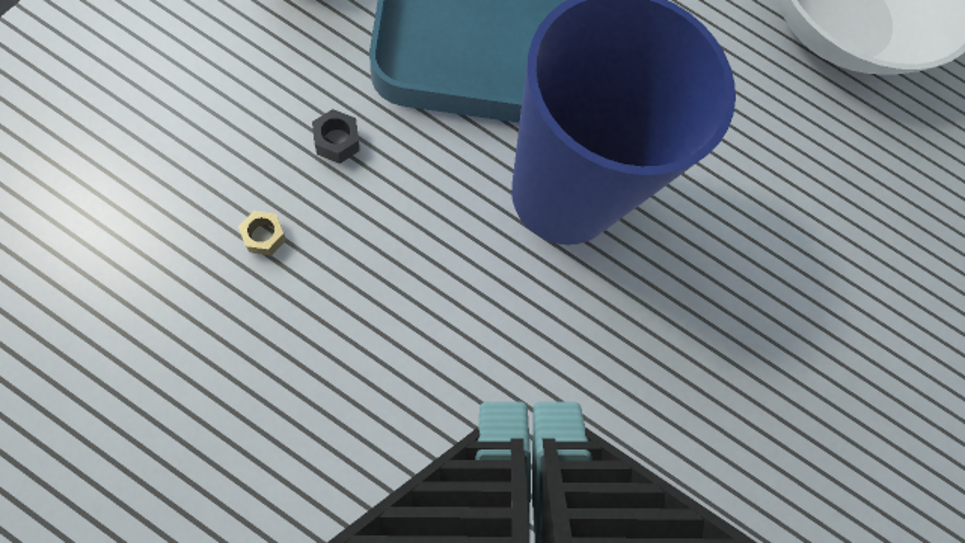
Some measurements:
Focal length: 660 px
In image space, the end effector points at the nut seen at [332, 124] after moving up.
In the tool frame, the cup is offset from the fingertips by 4 centimetres to the right, 4 centimetres up and 19 centimetres forward.
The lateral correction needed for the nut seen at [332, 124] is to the left.
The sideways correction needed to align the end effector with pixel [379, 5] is 6 centimetres to the left.
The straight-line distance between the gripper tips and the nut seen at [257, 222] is 21 centimetres.
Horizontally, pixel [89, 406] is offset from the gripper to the left.
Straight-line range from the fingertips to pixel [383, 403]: 17 centimetres.
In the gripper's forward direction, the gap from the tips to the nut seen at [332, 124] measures 21 centimetres.
